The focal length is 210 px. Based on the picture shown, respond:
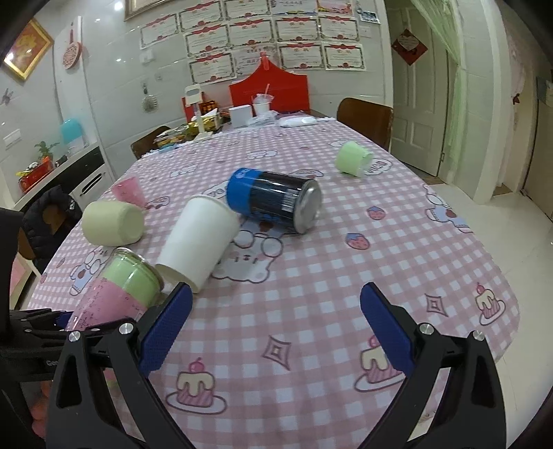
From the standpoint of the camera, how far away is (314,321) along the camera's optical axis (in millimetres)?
170

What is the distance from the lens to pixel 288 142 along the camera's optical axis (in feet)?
1.84

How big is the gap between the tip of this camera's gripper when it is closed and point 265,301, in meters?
0.07

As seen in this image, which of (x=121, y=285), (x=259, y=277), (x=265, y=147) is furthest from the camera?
(x=265, y=147)

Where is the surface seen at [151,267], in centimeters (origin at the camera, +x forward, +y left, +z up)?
(18.1, 12.0, -4.1)

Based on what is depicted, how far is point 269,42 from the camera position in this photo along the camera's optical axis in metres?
0.92

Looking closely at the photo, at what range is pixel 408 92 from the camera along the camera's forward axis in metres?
1.57

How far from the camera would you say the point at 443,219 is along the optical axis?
0.791 feet

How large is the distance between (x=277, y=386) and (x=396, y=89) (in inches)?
100.34

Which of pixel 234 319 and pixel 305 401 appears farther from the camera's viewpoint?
pixel 234 319

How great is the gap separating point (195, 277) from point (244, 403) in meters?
0.12

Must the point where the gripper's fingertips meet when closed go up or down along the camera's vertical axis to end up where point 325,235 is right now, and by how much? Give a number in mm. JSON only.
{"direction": "up", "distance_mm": 24}

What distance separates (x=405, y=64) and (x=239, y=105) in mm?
1846

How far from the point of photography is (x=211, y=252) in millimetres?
202

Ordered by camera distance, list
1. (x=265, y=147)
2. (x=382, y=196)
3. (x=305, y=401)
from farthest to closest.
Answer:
(x=265, y=147) → (x=382, y=196) → (x=305, y=401)

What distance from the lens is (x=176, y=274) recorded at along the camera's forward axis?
0.593ft

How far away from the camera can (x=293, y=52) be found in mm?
969

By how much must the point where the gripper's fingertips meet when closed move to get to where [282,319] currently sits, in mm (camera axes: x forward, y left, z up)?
(47, -5, -47)

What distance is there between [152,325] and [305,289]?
15.3 centimetres

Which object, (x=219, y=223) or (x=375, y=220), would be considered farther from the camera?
(x=375, y=220)

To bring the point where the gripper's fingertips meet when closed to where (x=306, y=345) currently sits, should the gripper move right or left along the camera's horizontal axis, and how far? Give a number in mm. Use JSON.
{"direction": "right", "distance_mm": 24}

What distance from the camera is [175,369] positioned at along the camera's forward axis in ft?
0.46

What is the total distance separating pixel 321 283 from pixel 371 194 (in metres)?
0.19

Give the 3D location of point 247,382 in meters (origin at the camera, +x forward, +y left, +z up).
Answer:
(0.132, 0.022, -0.123)

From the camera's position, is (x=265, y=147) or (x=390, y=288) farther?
(x=265, y=147)

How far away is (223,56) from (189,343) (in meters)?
1.38

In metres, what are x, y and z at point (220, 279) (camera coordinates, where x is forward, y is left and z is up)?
(0.220, 0.059, -0.059)
